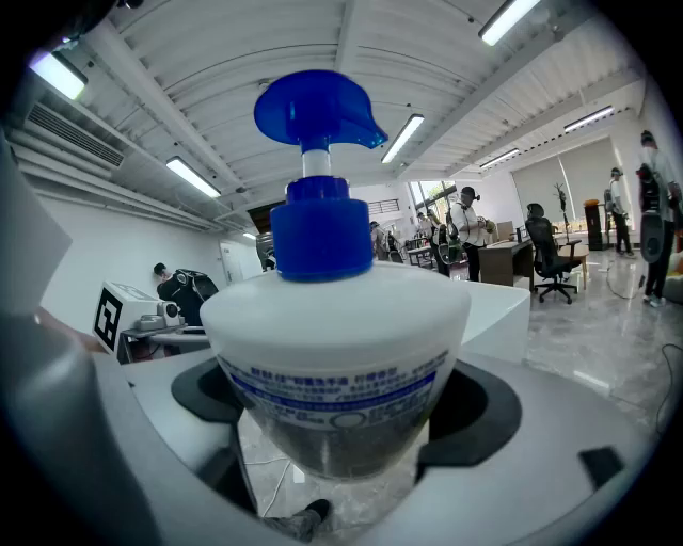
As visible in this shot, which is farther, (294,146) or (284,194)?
(284,194)

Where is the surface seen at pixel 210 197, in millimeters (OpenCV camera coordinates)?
(-2669, -1511, 2663)

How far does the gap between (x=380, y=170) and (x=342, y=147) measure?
1498 millimetres

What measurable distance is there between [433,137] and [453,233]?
6.023 ft

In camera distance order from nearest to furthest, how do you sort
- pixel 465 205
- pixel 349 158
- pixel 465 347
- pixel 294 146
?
pixel 465 347
pixel 465 205
pixel 294 146
pixel 349 158

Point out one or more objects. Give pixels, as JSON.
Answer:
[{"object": "blue nozzle cap", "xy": [322, 237]}]

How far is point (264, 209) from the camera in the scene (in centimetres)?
383.7

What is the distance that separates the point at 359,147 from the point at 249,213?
3.035m

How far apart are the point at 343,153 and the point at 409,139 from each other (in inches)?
50.42

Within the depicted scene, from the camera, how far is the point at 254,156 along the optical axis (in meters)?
2.075

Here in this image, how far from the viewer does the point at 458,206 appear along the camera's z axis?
1.849m

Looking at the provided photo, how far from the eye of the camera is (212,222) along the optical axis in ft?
10.594

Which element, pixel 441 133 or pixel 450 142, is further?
pixel 450 142

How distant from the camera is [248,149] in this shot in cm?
188.0

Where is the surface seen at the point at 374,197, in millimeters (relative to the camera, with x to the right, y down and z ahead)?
(1590, -3341, 6960)

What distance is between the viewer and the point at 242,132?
1.527 m

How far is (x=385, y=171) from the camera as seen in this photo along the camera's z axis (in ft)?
11.983

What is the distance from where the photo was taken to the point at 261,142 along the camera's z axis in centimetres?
184.0
